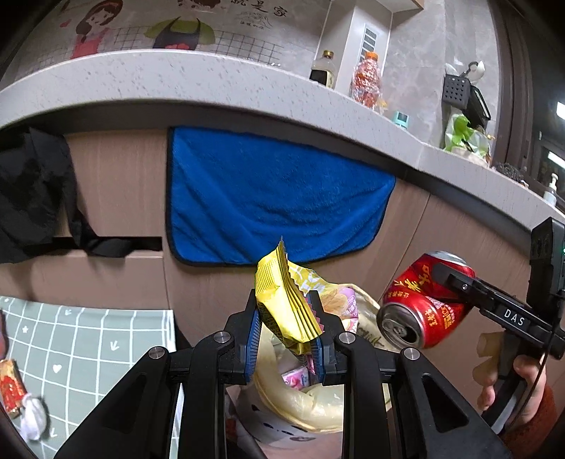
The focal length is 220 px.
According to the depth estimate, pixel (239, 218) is 25.5 centimeters from the camera.
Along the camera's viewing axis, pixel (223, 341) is 7.2 centimeters out.
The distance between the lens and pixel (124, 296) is 24.6 centimeters.
